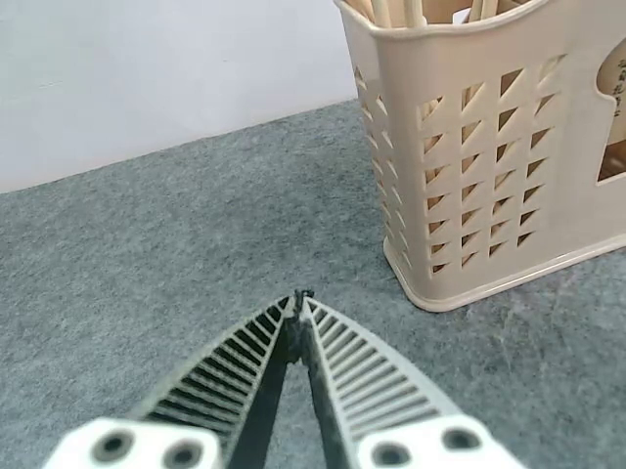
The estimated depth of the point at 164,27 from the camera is 401 millimeters.
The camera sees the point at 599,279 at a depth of 240 millimeters.
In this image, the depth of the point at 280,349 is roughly 115 millimeters.
